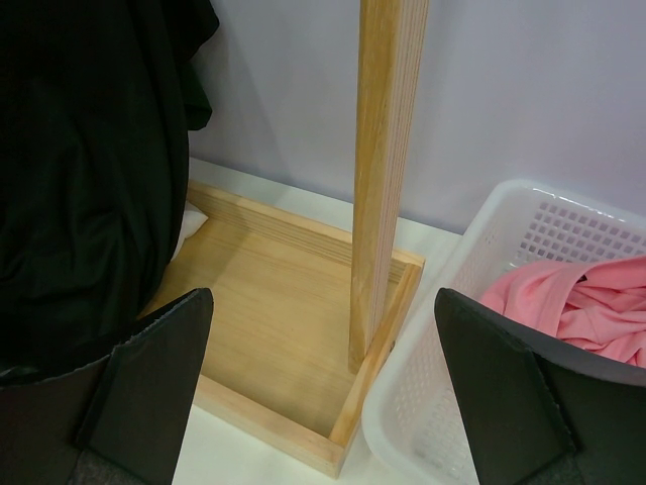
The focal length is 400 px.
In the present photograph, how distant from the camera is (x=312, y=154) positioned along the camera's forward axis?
553 mm

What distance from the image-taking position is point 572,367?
0.074 metres

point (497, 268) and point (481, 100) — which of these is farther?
point (497, 268)

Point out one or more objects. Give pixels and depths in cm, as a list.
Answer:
- pink cloth [575, 299]: 36.4 cm
- white plastic basket [414, 386]: 33.9 cm

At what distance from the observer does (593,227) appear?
42.4 cm

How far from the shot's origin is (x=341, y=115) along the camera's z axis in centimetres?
48.7

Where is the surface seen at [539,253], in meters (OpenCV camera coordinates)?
(0.254, 0.007, 0.470)

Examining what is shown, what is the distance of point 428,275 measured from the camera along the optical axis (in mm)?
493

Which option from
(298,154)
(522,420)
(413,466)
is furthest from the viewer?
(298,154)

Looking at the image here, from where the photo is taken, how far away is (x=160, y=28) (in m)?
0.410

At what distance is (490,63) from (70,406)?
1.380ft

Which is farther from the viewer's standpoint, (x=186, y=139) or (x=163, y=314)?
(x=186, y=139)

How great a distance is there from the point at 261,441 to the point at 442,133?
1.228 ft

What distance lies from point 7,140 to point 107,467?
16.15 inches

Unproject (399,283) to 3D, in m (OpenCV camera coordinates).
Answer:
(0.077, 0.039, 0.423)

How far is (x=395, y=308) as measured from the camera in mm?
402

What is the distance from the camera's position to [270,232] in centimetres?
52.1

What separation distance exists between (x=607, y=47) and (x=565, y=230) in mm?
189
